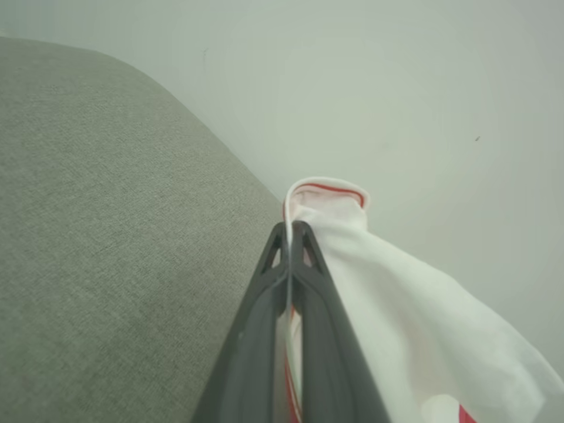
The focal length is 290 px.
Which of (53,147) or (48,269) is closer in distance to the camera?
(48,269)

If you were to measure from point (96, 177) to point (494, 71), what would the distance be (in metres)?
0.519

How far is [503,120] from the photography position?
0.416 m

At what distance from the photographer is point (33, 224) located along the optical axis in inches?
6.12

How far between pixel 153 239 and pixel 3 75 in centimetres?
18.1

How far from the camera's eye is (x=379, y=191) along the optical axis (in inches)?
19.17

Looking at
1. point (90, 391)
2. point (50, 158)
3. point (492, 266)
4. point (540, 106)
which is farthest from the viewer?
point (492, 266)

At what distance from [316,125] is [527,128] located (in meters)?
0.318

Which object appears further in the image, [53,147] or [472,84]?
[472,84]

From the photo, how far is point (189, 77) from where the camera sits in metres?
0.515

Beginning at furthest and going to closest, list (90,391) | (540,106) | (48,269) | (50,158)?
1. (540,106)
2. (50,158)
3. (48,269)
4. (90,391)

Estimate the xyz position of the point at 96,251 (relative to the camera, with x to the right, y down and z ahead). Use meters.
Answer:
(-0.113, 0.024, 0.170)

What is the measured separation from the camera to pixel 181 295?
18.8 cm

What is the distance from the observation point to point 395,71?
436mm

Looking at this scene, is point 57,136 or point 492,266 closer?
point 57,136

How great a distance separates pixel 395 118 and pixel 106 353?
0.469 metres

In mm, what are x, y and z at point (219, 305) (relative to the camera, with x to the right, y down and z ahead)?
(-46, 69, 206)

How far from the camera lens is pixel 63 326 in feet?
0.434

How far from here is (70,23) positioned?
1.790 feet

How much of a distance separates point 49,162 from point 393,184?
0.451m

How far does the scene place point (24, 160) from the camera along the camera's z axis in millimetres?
180

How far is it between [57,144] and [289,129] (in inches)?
13.85

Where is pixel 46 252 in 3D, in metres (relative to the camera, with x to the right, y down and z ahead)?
(-0.128, 0.022, 0.150)
